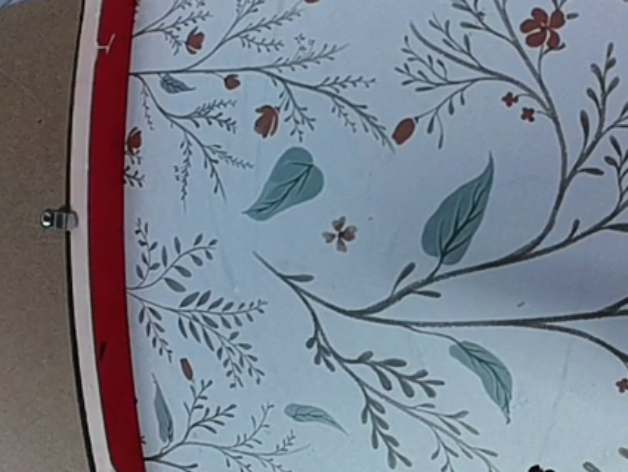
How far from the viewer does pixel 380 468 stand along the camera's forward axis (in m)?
0.153

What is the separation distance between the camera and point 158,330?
210 mm

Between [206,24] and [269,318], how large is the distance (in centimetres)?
11.9

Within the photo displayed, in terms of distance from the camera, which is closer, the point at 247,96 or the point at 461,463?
the point at 461,463

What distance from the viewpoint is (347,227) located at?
15.7 cm

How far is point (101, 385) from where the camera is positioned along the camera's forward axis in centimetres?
20.8

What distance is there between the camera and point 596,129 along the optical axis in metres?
0.115

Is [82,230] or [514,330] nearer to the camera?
[514,330]

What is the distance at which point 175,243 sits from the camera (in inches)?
7.93

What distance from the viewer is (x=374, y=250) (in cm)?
15.2

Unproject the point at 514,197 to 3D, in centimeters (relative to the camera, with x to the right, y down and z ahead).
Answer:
(5.4, -1.1, 12.8)

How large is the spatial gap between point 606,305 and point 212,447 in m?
0.160

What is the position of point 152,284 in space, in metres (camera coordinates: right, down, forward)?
(-0.070, 0.021, 0.210)

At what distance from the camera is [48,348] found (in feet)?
0.711

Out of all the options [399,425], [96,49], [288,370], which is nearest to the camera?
[399,425]

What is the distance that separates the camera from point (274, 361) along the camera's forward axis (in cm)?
17.5

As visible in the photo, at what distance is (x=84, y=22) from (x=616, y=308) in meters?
0.241

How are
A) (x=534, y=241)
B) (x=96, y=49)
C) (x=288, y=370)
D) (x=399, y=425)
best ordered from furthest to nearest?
(x=96, y=49), (x=288, y=370), (x=399, y=425), (x=534, y=241)

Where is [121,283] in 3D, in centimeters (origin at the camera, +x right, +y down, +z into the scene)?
(-8.8, 2.1, 22.0)

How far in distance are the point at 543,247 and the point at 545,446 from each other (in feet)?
0.186

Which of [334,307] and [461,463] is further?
[334,307]

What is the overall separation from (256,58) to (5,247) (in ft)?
0.510

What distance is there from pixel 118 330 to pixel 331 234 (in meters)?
0.120
